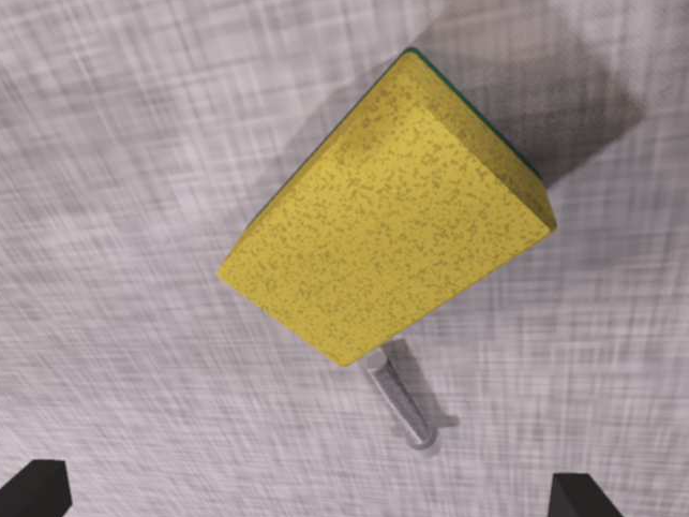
- Report the depth value at the spot at pixel (515, 326). A rough figure will do. Use a full sentence.
- The picture puts the spot at pixel (515, 326) at a depth of 7 inches.
- Is the bolt at (405, 408) further back in the scene than the sponge at (390, 216)? Yes or no?
- yes
- Camera-to-spot at pixel (197, 261) range? A rough figure will do. Use a full sentence.
- From the viewpoint of this photo, the spot at pixel (197, 261) is 7 inches away.
